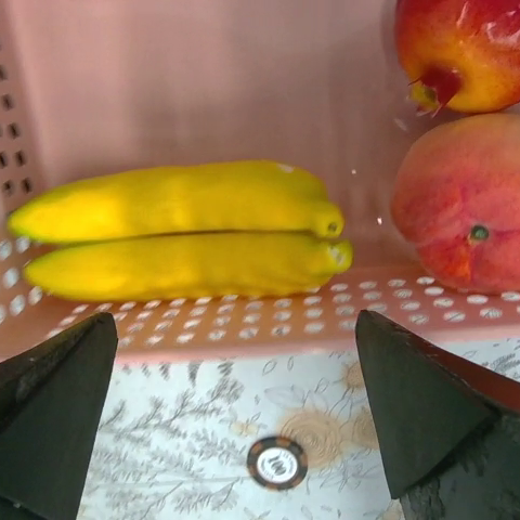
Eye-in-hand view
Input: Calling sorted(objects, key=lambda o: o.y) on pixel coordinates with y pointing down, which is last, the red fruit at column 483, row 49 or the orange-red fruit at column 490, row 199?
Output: the orange-red fruit
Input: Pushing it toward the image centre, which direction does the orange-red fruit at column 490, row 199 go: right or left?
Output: left
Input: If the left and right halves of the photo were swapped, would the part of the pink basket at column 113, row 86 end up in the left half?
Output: no
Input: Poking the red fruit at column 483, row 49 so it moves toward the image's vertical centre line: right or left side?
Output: right
